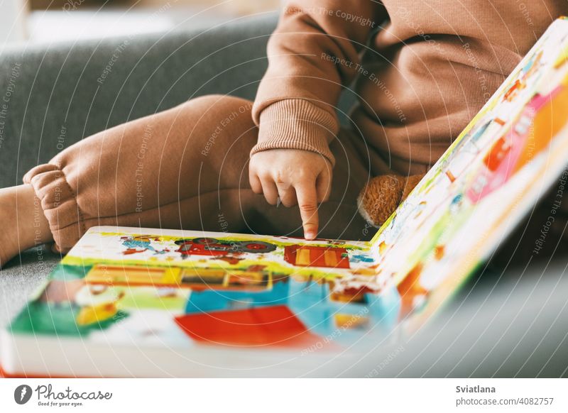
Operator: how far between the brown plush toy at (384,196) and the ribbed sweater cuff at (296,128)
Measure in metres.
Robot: The distance from the brown plush toy at (384,196) to the ribbed sweater cuff at (296,128) is 0.090 m.
